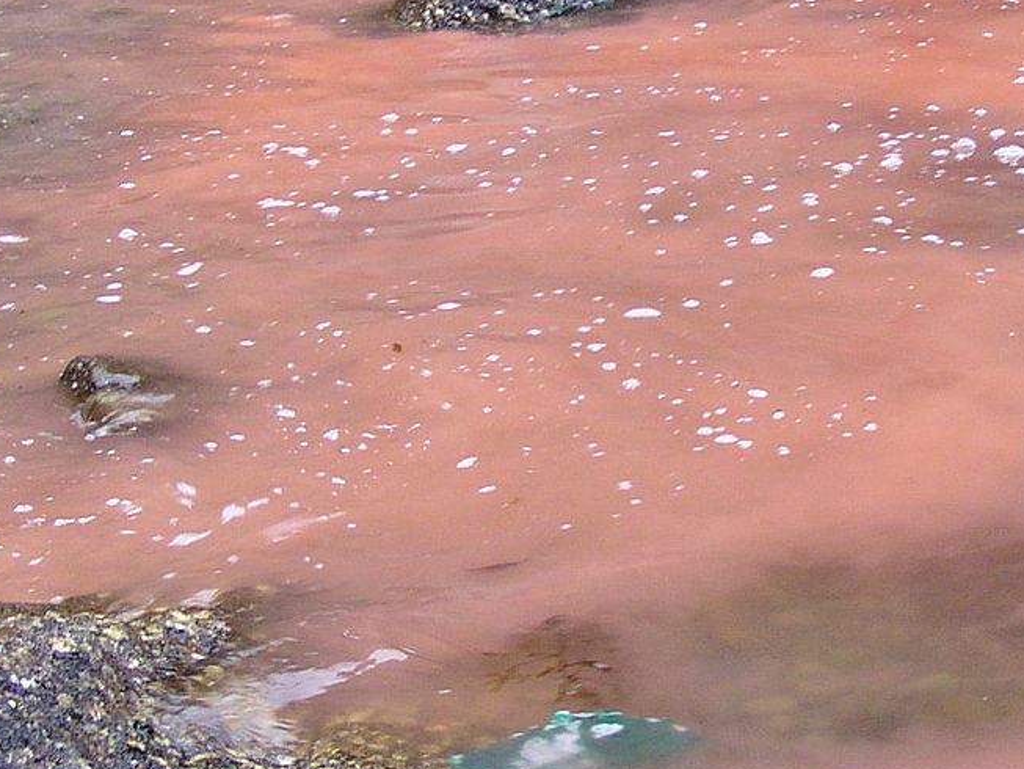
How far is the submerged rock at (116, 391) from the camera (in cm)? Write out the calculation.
Opposite edges: (60, 385), (174, 385)
Actual size ~ 21.6 cm
Apparent size = 174 - 60 = 114 px
Focal length ~ 1860 px
Depth = focal length * actual size / apparent size = 1860 * 21.6 / 114 = 352.4 cm
